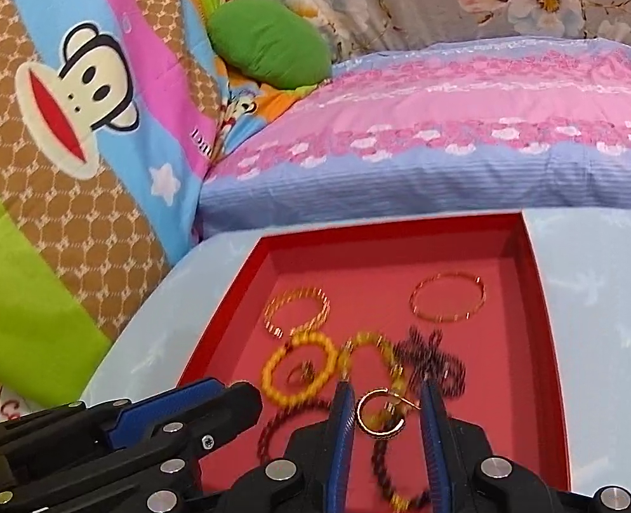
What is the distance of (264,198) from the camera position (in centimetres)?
53.9

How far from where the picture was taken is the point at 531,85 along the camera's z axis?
0.62m

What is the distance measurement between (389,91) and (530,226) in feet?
1.68

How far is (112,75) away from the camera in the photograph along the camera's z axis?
450 millimetres

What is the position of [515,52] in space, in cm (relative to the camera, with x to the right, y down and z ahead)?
(48.4, -55.0, 82.8)

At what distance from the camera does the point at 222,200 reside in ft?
1.87

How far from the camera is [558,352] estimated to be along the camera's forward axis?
0.738ft

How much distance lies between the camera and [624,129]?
0.40 m

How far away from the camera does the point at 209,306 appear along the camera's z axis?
40.5 centimetres

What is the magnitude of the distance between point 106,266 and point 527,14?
1.15m

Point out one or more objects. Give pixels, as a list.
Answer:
- matching hoop [377,418]

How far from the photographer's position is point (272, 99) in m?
0.83

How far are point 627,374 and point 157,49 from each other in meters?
0.74

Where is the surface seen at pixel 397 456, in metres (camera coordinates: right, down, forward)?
(0.046, 0.119, 0.210)

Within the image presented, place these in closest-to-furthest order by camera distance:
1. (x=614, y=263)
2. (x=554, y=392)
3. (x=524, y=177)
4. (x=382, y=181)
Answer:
1. (x=554, y=392)
2. (x=614, y=263)
3. (x=524, y=177)
4. (x=382, y=181)

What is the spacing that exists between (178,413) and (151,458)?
33 millimetres

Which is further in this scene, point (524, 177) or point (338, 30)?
point (338, 30)

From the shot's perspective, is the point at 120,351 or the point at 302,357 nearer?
the point at 302,357
